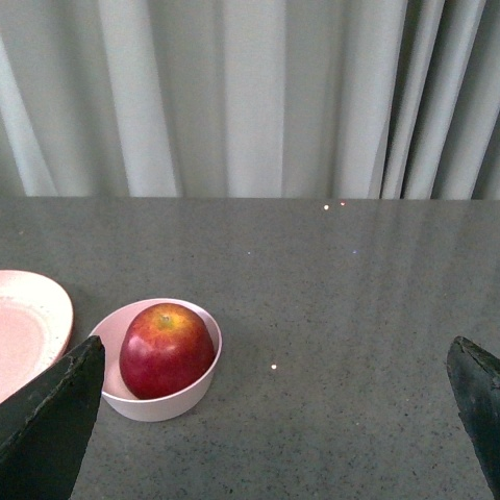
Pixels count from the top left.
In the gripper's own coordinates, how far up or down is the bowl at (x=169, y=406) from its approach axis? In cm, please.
down by 20.6
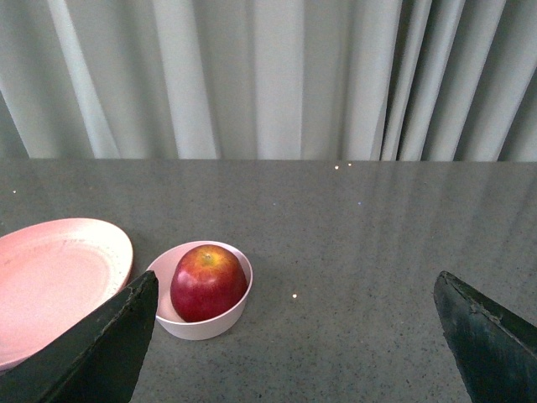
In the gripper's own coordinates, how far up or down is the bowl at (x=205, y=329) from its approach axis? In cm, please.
down by 20.7
